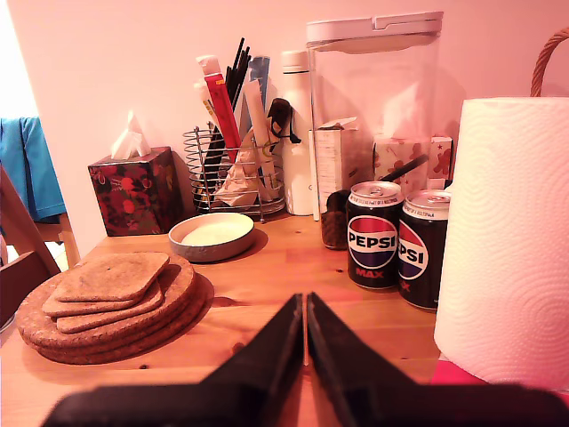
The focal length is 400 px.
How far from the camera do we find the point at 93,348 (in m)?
0.374

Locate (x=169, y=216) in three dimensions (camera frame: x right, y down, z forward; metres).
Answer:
(-0.211, -0.003, 0.701)

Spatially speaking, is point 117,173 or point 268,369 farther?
point 117,173

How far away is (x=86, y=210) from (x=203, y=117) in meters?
0.304

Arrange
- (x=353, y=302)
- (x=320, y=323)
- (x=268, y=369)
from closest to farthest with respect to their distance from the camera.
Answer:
(x=268, y=369), (x=320, y=323), (x=353, y=302)

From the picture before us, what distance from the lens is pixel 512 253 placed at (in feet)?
0.873

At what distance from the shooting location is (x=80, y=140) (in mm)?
737

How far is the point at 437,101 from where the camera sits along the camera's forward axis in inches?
26.19

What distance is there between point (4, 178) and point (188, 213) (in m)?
0.297

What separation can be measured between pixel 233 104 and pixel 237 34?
0.124 meters

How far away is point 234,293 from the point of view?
481mm

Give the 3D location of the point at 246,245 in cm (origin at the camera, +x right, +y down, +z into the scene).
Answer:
(-6.4, 4.0, 58.5)

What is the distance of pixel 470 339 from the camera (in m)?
0.312

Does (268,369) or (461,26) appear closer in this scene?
(268,369)

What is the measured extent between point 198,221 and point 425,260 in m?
0.381

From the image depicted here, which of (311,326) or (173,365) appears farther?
(173,365)

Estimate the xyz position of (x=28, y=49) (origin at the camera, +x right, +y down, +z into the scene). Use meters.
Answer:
(-0.447, -0.288, 0.684)

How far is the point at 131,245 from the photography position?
0.646 metres

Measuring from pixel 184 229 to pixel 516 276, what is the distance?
485 mm

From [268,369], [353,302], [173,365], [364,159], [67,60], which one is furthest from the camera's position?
[67,60]

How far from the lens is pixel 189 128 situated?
2.342ft

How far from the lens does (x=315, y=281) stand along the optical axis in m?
0.490

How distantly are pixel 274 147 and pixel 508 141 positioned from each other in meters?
0.465
